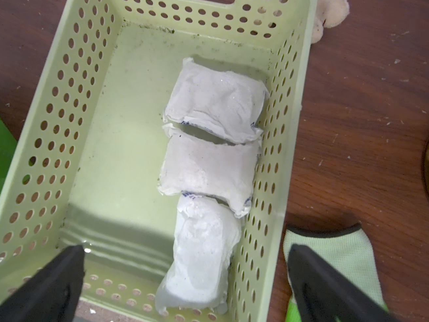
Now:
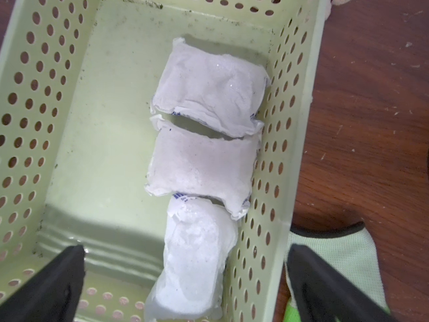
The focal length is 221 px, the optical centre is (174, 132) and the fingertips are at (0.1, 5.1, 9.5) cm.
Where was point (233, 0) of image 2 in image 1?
[235, 25]
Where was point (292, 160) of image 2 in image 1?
[285, 160]
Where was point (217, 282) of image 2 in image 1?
[222, 276]
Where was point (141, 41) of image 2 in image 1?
[155, 61]
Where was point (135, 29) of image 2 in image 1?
[150, 51]
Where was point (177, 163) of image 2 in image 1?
[186, 165]
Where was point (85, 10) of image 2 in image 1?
[108, 35]
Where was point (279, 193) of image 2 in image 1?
[275, 189]
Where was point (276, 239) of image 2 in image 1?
[272, 229]
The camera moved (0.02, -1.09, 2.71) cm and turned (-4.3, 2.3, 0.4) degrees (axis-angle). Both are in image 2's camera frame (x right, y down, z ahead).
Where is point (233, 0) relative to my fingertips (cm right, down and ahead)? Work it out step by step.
In image 1: (235, 25)
Lens distortion: small
Without the rotation = (235, 25) rotated by (4.3, -2.3, -0.4) degrees = (227, 5)
Shift in x = 227 - 233 = -6 px, too small to triangulate
Depth: about 20.8 cm
Right of the camera: about 5.5 cm
Down from the camera: about -11.6 cm
From the fingertips = (right, down, depth) - fingertips = (5.5, -11.6, 20.8) - (0.1, 5.1, 9.5) = (5.4, -16.7, 11.3) cm
Between the fingers? no
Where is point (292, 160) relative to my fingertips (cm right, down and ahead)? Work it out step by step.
In image 1: (285, 160)
Lens distortion: small
Without the rotation = (285, 160) rotated by (4.3, -2.3, -0.4) degrees = (274, 142)
Shift in x = 274 - 292 = -18 px
Pixels from centre = 274 - 174 = 100 px
Depth = (focal length * move right - pixels from centre * move ahead) / shift = (221 * 0.02 - 100 * 2.71) / (-18) = (4.42 - 271) / (-18) = -266.58 / (-18) = 14.8 cm
Right of the camera = (x - centre x) * depth / focal length = (292 - 174) * 14.8 / 221 = 7.9 cm
Down from the camera = (y - centre y) * depth / focal length = (160 - 132) * 14.8 / 221 = 1.9 cm
From the fingertips = (right, down, depth) - fingertips = (7.9, 1.9, 14.8) - (0.1, 5.1, 9.5) = (7.8, -3.2, 5.3) cm
Between the fingers? no
